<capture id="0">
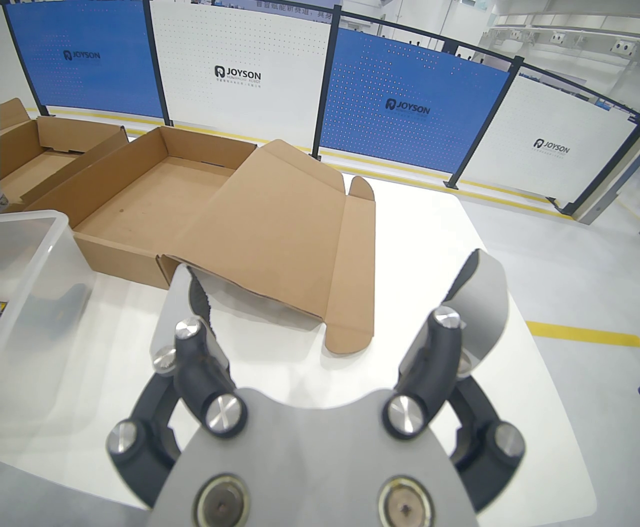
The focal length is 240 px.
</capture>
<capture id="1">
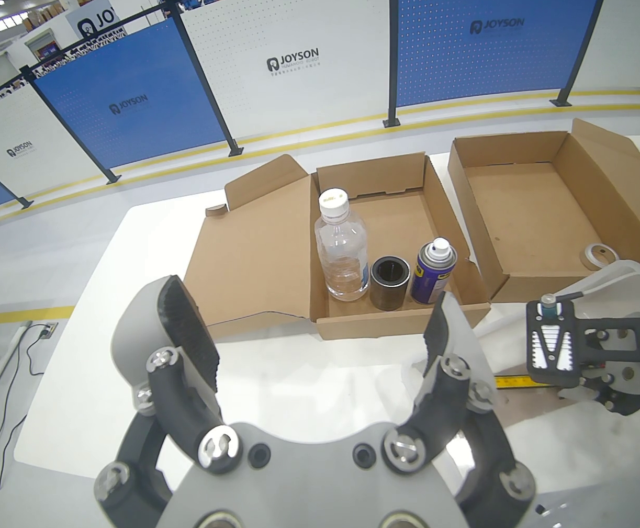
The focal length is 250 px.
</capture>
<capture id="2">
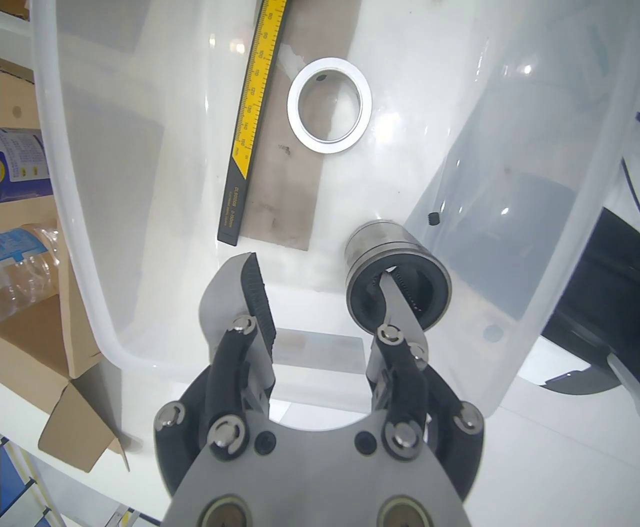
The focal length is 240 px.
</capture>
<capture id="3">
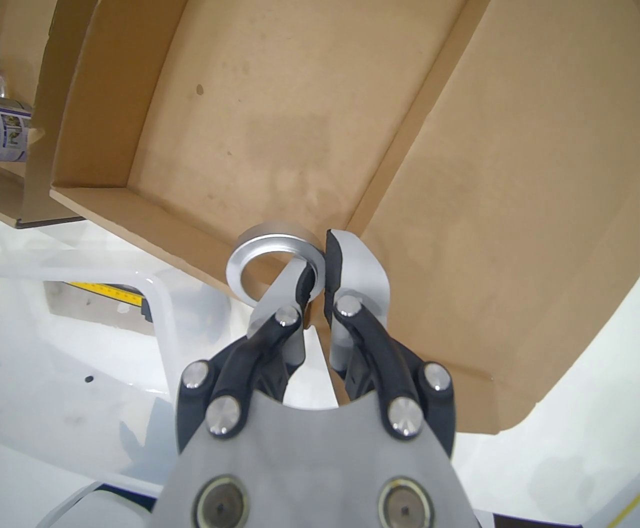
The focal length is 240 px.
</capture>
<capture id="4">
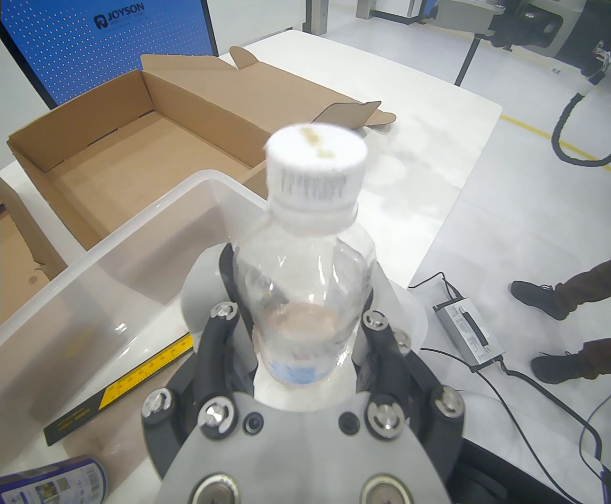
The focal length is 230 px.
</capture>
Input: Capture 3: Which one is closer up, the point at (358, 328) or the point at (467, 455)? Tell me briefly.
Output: I'd say the point at (358, 328).
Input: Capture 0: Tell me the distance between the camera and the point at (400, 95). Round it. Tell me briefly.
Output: About 7 ft.
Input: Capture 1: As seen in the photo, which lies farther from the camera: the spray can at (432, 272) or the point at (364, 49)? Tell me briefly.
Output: Looks like the point at (364, 49).
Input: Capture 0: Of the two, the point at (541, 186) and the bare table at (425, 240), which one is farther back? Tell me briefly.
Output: The point at (541, 186) is further away.
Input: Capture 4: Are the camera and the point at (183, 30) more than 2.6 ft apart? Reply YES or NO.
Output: YES
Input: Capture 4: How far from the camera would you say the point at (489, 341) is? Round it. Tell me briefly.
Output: That's 3 ft.
